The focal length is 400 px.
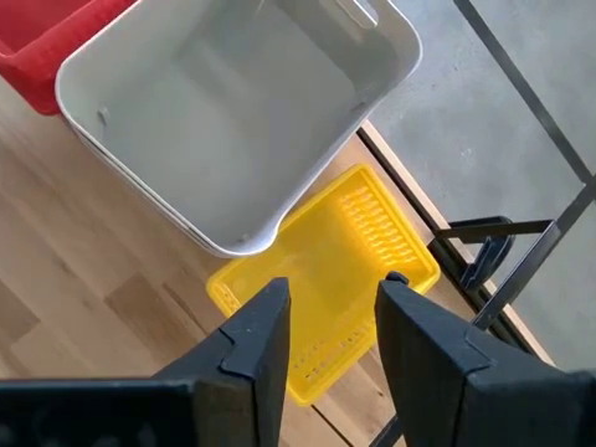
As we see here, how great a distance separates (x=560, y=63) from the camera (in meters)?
1.811

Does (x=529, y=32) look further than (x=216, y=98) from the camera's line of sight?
Yes

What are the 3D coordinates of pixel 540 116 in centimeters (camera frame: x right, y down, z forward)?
(104.8, -46.4, 174.0)

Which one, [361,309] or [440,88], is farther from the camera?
[440,88]

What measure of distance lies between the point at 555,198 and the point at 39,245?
75.33 inches

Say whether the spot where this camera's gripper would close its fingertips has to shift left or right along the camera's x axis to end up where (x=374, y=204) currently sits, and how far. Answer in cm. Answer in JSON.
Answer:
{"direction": "right", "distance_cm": 5.8}

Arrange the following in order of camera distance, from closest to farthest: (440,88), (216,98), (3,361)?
(3,361) < (216,98) < (440,88)

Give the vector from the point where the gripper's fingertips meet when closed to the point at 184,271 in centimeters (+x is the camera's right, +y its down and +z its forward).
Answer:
(-11.8, 2.7, 27.5)

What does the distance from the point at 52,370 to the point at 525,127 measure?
6.153 ft

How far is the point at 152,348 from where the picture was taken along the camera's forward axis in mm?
367

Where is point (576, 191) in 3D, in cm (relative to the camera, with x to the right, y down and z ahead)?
(122.5, -13.9, 176.8)

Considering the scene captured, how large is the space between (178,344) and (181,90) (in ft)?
0.796

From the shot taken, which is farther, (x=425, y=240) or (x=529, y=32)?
(x=529, y=32)

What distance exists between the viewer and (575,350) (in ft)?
5.388

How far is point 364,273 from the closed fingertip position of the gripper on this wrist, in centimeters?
31.3

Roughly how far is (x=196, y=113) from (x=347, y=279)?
0.731 feet

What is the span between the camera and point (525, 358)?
2.59 inches

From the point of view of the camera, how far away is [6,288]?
1.089ft

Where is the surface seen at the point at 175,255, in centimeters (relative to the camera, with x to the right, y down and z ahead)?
(-11.6, 3.0, 38.3)

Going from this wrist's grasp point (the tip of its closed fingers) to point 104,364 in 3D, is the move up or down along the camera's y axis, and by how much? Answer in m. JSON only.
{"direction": "down", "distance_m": 0.106}

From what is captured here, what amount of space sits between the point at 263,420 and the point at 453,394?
0.031 m

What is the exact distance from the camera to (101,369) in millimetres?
352

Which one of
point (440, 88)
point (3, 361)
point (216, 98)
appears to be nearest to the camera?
point (3, 361)

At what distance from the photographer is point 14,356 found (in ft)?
1.082

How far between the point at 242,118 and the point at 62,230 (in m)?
0.198

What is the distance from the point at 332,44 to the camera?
1.381ft

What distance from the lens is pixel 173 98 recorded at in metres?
0.390
